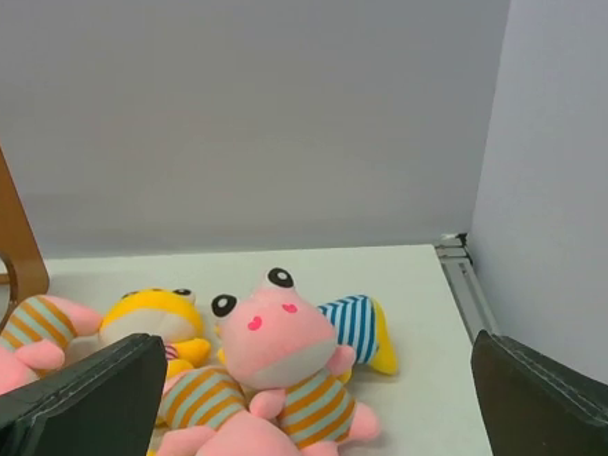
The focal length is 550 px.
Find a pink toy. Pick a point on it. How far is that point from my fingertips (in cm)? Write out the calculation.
Where the fingertips would meet: at (307, 336), depth ~ 14.9 cm
Pink toy: at (286, 356), depth ~ 51.0 cm
Forward = object depth - fingertip depth = 51.0 - 14.9 = 36.1 cm
Right of the fingertips ~ -2.7 cm
Down from the fingertips ~ 6.4 cm
Total distance = sqrt(forward**2 + right**2 + down**2) = sqrt(36.1**2 + (-2.7)**2 + 6.4**2) = 36.8 cm
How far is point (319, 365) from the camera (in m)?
0.53
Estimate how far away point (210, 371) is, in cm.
53.9
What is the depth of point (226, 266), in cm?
83.8
